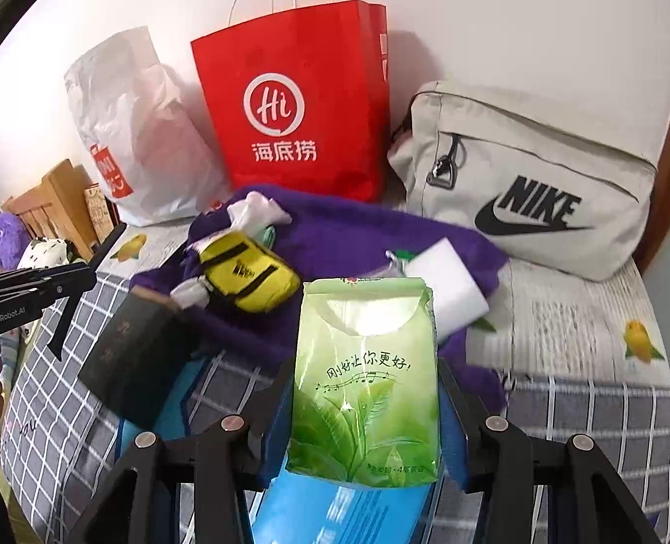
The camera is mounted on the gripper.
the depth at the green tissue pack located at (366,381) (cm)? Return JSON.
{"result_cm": 9}

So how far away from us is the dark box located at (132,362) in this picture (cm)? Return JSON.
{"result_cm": 21}

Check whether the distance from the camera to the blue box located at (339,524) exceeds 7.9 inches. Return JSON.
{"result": false}

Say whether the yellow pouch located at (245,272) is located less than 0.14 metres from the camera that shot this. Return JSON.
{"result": false}

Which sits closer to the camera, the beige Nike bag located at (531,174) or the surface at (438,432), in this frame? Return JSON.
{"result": "surface at (438,432)"}

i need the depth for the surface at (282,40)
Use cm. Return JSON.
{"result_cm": 26}

